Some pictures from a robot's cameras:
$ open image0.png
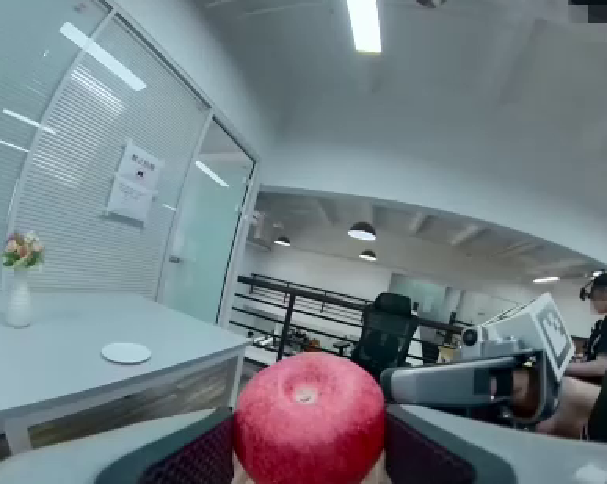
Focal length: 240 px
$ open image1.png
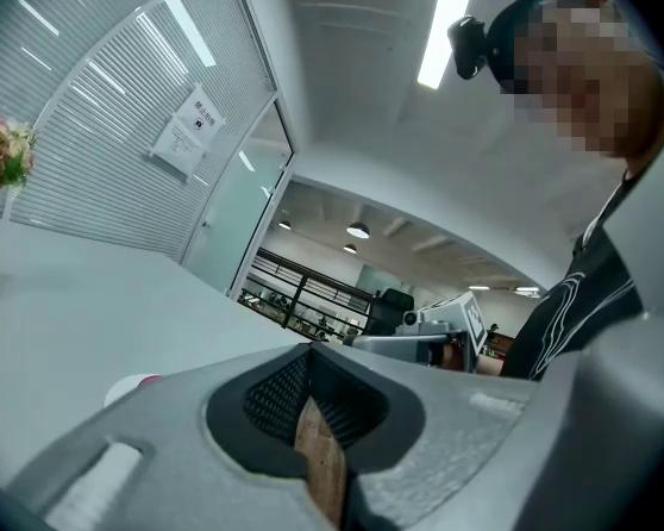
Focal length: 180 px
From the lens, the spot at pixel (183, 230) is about 3.2 feet away.
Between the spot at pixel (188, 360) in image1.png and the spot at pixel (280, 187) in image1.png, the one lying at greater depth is the spot at pixel (280, 187) in image1.png.
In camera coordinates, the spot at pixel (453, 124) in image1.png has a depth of 6.5 feet.
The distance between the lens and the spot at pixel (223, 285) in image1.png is 6.0 feet.
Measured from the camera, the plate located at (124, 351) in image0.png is 1.9 feet away.
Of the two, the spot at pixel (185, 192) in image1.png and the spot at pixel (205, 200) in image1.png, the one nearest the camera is the spot at pixel (185, 192) in image1.png.
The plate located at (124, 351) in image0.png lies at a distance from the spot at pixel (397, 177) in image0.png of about 8.6 feet.
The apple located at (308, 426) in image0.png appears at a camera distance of 0.2 feet.
